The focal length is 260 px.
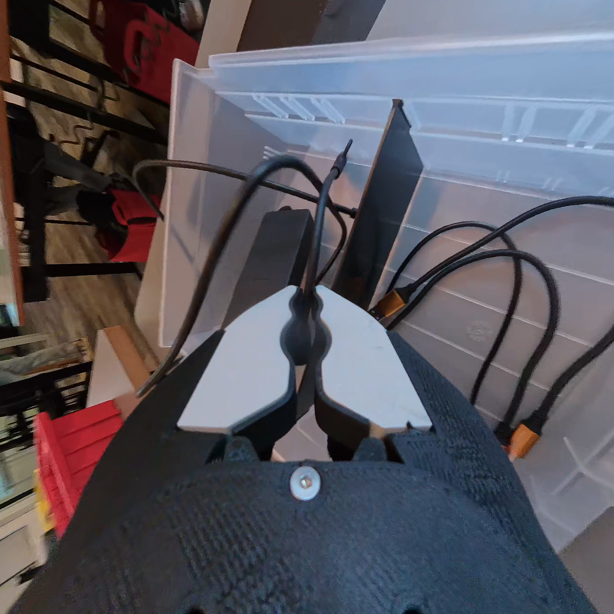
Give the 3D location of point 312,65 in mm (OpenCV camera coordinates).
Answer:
(2, -106, 113)

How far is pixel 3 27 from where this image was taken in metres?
0.785

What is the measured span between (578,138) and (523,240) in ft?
0.221

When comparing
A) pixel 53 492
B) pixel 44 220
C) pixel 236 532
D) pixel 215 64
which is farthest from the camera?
pixel 44 220

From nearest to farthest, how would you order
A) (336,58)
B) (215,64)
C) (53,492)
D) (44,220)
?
(336,58), (215,64), (53,492), (44,220)

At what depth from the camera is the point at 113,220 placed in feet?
5.030

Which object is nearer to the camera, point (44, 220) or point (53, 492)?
point (53, 492)

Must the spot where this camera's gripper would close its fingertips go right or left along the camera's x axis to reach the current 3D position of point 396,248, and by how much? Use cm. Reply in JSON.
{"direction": "right", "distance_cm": 6.9}

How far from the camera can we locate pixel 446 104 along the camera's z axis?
107mm

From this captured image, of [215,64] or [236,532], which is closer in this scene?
[236,532]

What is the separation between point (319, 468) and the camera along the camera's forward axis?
52 mm

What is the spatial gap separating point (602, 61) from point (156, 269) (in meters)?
0.483

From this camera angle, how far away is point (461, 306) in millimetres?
180

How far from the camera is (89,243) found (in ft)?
8.439

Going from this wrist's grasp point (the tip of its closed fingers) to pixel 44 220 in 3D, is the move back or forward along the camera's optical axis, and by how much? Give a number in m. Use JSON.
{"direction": "forward", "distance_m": 1.124}

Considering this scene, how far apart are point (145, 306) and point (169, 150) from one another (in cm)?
37.3

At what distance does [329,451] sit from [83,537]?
19.0cm

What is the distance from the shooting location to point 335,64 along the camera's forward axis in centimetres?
10.7

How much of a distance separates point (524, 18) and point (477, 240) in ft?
0.390

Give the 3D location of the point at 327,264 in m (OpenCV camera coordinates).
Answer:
(0.018, -0.037, 0.222)

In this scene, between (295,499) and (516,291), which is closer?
(295,499)

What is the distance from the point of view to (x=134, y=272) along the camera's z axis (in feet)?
6.779

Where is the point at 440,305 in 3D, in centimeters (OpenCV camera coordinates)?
(9.8, -0.1, 18.8)

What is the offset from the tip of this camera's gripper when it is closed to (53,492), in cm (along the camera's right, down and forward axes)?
(-51.9, 39.0, 38.4)

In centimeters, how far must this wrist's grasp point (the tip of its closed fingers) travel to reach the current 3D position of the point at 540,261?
13.5

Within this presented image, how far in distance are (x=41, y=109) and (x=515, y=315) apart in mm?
4422

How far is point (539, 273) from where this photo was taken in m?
0.155
